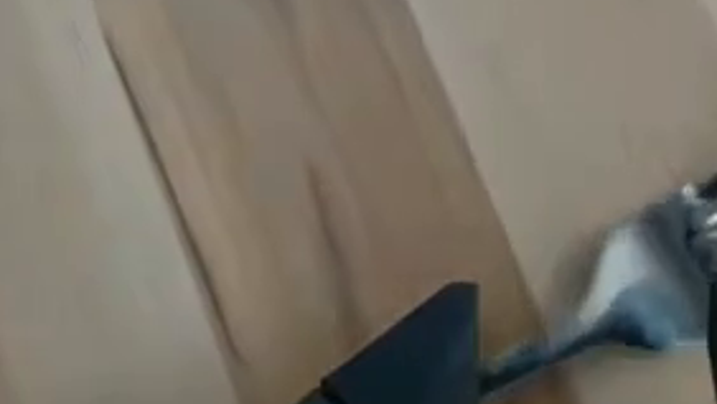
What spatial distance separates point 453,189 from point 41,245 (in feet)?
0.20

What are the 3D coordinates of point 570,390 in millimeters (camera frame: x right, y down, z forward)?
(31, 27, 118)

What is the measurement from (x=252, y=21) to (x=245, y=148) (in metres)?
0.02

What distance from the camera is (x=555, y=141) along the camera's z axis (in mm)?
124

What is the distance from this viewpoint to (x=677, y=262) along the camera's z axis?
0.12 m

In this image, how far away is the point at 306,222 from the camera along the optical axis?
0.13 metres

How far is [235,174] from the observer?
0.13m

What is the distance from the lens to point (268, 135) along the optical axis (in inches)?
5.05

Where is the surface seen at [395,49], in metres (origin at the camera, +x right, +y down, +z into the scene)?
(0.006, -0.024, 0.129)

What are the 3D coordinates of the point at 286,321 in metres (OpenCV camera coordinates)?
(-0.010, 0.017, 0.124)

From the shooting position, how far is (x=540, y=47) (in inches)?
4.97

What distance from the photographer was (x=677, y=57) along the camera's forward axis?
124 mm

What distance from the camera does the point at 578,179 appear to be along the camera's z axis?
122 mm

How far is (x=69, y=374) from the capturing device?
0.13m

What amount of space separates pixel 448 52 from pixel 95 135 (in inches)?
2.12

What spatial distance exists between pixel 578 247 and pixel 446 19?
0.135 ft

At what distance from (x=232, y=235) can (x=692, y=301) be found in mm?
69
